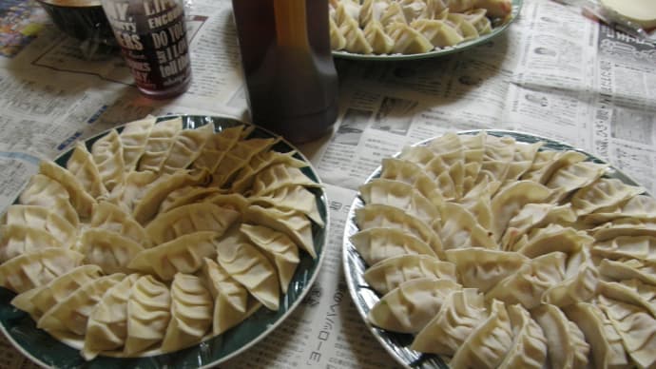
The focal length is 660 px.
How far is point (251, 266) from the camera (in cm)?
53.7
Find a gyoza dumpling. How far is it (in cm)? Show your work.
Position in the image: (190, 222)
Endpoints: (145, 230), (239, 213)
Size in pixels = √((239 - 145)² + (230 - 213)²) = 96 px
Physical size ≈ 8.2 cm
Distance = focal length × physical size / size in pixels = 660 × 8.2 / 96 = 56.4 cm
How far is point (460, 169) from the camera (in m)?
0.597
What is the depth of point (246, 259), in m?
0.543
